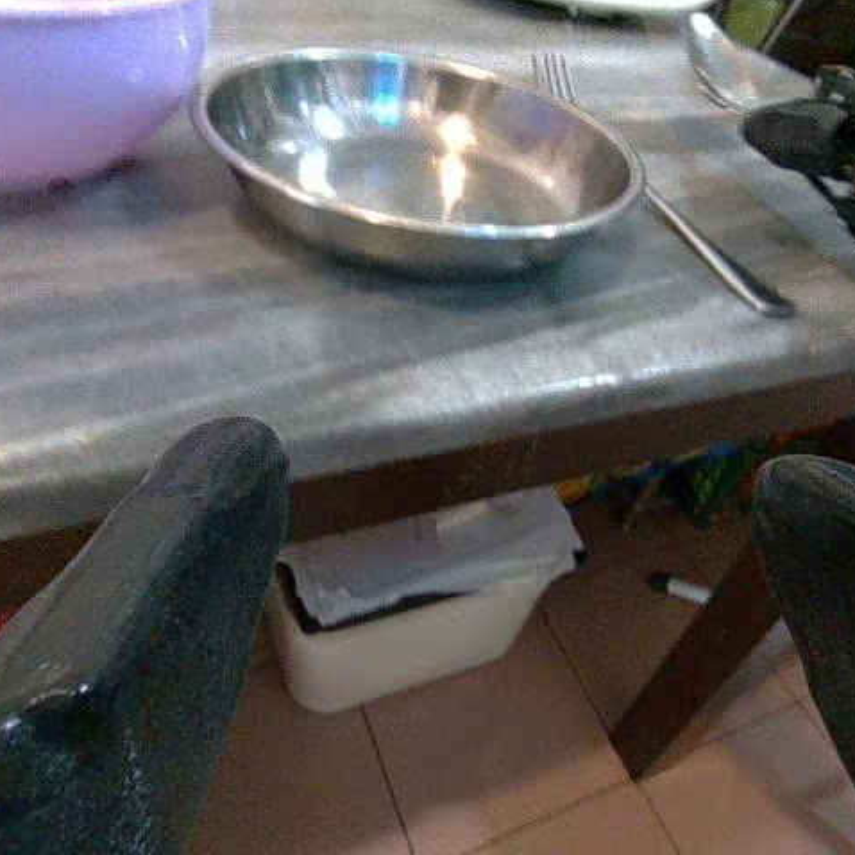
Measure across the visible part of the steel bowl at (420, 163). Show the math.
Physical size ≈ 14.6 cm
Edge pixels: (192, 115), (626, 207)
Size in the image = √((626 - 192)² + (207 - 115)²) = 444 px
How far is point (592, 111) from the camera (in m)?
0.404
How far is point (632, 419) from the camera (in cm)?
24.1
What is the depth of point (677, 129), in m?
0.407
